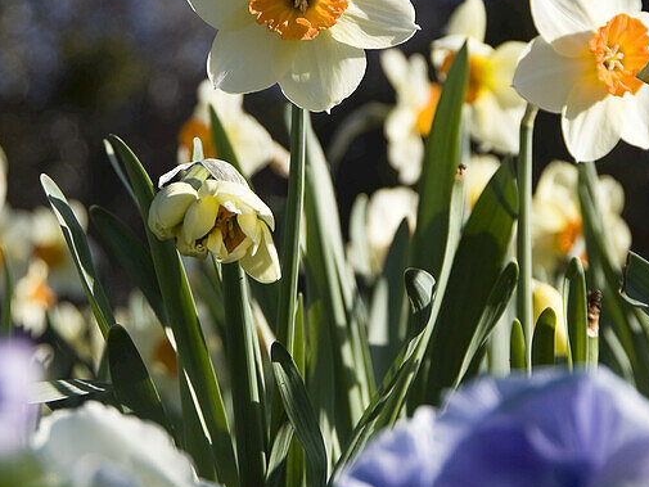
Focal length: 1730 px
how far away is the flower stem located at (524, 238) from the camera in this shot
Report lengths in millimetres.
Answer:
511 millimetres
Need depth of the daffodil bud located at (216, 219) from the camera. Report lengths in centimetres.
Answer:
48.1 centimetres
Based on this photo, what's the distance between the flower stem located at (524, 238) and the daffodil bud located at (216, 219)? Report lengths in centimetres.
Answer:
9.3 centimetres
